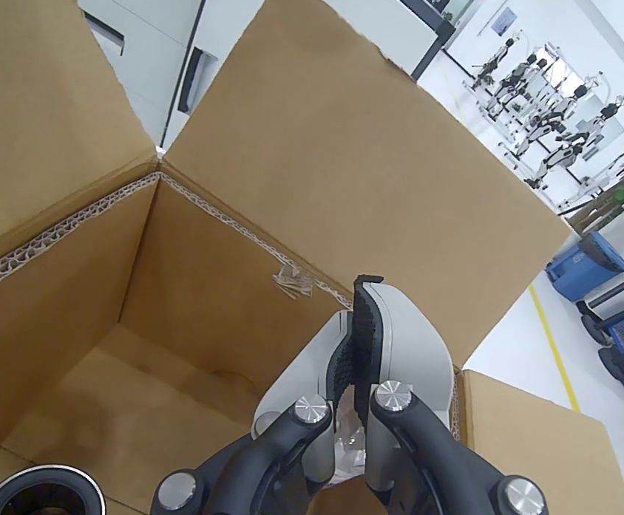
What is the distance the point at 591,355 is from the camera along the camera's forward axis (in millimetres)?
2605

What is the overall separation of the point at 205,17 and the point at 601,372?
3.375 metres

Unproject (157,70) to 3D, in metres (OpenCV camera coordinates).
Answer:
(-0.278, -0.325, 0.692)

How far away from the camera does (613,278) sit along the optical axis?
2901 millimetres

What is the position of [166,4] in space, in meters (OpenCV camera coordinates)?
(-0.236, -0.405, 0.628)

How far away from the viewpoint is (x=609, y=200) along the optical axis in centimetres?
281.8

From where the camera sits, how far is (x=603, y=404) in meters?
2.188

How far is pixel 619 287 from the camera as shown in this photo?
9.324 feet

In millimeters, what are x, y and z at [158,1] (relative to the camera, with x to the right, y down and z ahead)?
(-250, -410, 628)

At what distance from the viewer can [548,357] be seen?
7.075 ft

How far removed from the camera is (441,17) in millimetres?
573

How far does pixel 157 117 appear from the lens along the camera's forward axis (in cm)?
74.2

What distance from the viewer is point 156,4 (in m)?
0.631
